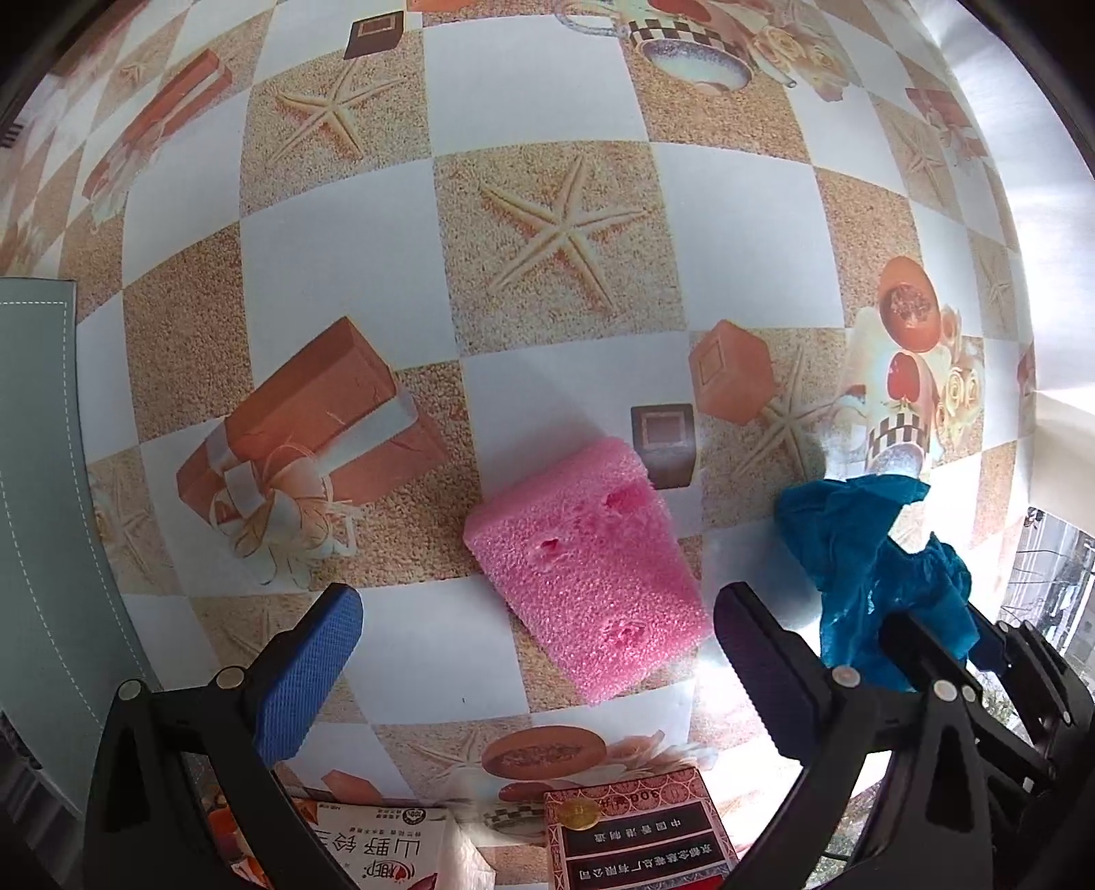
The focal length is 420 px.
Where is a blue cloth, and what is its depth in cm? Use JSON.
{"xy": [834, 526], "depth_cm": 10.7}
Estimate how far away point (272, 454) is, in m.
0.11
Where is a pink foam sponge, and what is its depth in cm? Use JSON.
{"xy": [580, 548], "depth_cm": 10.1}
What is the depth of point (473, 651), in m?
0.13
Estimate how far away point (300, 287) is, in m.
0.10
